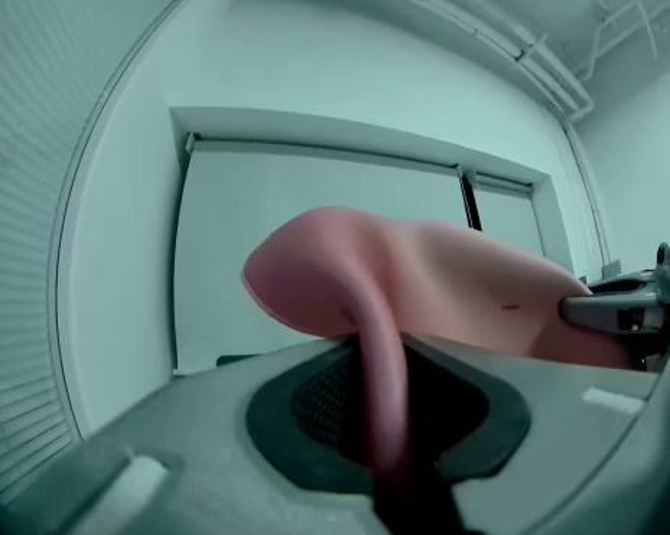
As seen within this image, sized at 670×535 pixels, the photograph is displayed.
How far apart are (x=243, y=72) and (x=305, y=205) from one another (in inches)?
23.34

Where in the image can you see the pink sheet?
[384, 381]

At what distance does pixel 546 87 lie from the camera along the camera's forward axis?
1.051 m

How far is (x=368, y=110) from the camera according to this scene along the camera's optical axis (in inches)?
28.99

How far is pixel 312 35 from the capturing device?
2.357ft

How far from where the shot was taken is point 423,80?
839mm

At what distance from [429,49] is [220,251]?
166.5 centimetres

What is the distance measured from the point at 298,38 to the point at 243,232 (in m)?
0.937

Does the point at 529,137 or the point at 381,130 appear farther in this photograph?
the point at 529,137

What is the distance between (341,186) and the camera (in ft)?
2.781

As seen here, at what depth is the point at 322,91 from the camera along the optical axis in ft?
2.299

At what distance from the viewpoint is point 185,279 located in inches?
28.09

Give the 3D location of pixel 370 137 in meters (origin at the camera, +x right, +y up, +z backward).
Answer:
(0.131, 0.538, -0.794)

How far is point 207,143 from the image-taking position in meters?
0.745

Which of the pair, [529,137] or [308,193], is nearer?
[308,193]

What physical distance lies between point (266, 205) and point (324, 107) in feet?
1.413

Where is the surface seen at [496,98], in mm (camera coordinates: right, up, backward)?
(1120, 1205, -995)

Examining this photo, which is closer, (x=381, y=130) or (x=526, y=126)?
(x=381, y=130)
